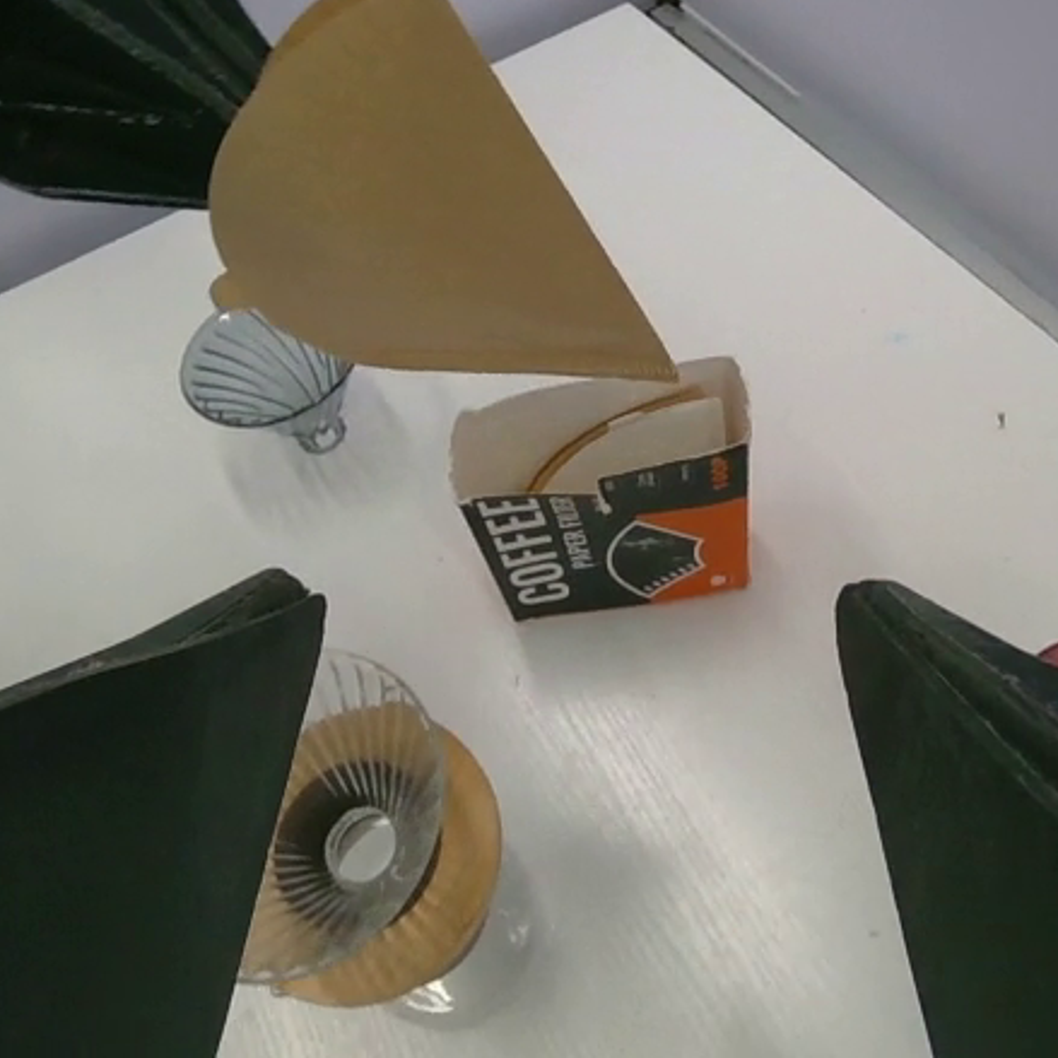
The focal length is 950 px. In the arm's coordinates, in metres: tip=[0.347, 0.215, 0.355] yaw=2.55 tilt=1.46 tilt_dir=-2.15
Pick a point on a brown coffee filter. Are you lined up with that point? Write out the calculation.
Brown coffee filter: pixel (396, 220)
Spot straight below the gripper: (660, 929)
Gap right in the picture ~ -0.034 m
Gap up in the picture ~ 0.072 m
Picture right, in the arm's axes = (cos(yaw), sin(yaw)) = (cos(2.55), sin(2.55)) = (-0.830, 0.558)
Picture up, in the arm's axes = (-sin(yaw), cos(yaw)) = (-0.558, -0.830)
Move = gap right * picture right + gap up * picture up = -0.034 * (-0.830, 0.558) + 0.072 * (-0.558, -0.830) = (-0.012, -0.079) m
Goal = tip + move = (0.347, 0.215) + (-0.012, -0.079) = (0.335, 0.136) m
Distance to move = sqrt((-0.012)**2 + (-0.079)**2) = 0.080 m
Lined up (within 0.02 m)? 0.080 >= 0.02, so no
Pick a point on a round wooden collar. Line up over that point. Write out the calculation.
Round wooden collar: pixel (435, 931)
Spot straight below the gripper: (660, 929)
Gap right in the picture ~ -0.070 m
Gap up in the picture ~ -0.019 m
Picture right, in the arm's axes = (cos(yaw), sin(yaw)) = (cos(2.55), sin(2.55)) = (-0.830, 0.558)
Picture up, in the arm's axes = (-sin(yaw), cos(yaw)) = (-0.558, -0.830)
Move = gap right * picture right + gap up * picture up = -0.070 * (-0.830, 0.558) + (-0.019) * (-0.558, -0.830) = (0.069, -0.023) m
Goal = tip + move = (0.347, 0.215) + (0.069, -0.023) = (0.416, 0.192) m
Distance to move = sqrt(0.069**2 + (-0.023)**2) = 0.073 m
Lined up already (within 0.02 m)? 0.073 >= 0.02, so no
